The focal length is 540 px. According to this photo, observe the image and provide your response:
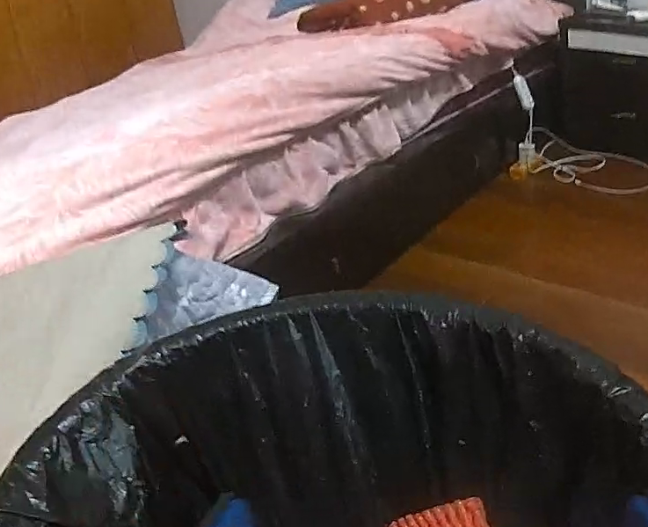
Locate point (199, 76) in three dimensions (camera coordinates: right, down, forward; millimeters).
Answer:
(-354, -512, 1391)

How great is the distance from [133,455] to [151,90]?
1.333 m

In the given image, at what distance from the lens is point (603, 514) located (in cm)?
19.1

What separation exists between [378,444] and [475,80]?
132.3cm

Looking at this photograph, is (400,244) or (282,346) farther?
(400,244)

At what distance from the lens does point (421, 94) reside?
1.277 metres

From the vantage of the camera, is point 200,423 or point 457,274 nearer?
point 200,423

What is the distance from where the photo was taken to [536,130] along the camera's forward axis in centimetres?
162.2

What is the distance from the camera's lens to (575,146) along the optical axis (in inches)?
66.06

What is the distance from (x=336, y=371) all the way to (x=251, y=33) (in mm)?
2090

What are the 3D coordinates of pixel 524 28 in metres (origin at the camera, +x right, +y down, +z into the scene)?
(0.592, -0.774, 1.530)

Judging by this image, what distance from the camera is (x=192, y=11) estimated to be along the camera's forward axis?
3.386 metres

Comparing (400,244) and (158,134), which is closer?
(158,134)

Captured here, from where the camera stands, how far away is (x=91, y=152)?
2.926 feet

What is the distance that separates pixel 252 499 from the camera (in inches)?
12.64

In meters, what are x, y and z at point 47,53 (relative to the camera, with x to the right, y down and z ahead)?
(-1.803, -1.367, 2.927)

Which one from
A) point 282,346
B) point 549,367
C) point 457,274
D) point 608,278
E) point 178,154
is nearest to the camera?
point 549,367

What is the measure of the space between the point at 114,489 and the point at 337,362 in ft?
0.487

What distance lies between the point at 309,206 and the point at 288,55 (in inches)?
18.30

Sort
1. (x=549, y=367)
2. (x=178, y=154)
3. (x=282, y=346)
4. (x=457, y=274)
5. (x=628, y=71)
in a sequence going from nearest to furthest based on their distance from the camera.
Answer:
1. (x=549, y=367)
2. (x=282, y=346)
3. (x=178, y=154)
4. (x=457, y=274)
5. (x=628, y=71)

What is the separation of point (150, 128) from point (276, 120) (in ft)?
0.781

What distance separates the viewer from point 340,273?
116.4 cm

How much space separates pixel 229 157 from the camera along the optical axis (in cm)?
93.8
